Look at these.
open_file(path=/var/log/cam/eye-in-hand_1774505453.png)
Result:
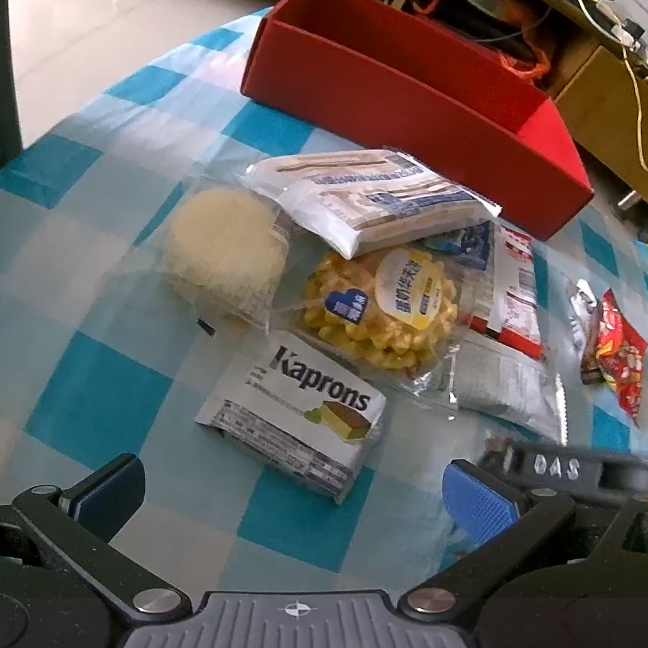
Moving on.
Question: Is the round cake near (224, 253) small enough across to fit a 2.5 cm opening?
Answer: No.

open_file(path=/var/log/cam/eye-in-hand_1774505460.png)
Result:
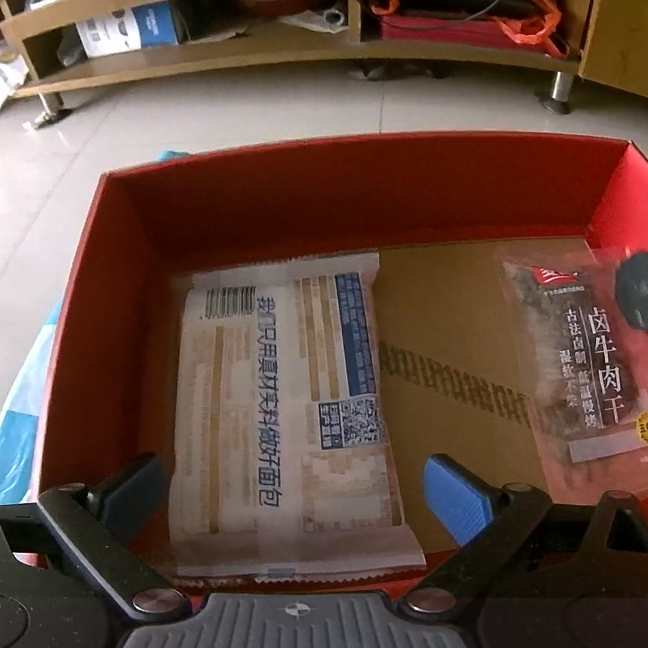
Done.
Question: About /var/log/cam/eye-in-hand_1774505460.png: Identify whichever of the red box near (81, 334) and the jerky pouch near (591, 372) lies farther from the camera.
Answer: Farther: the jerky pouch

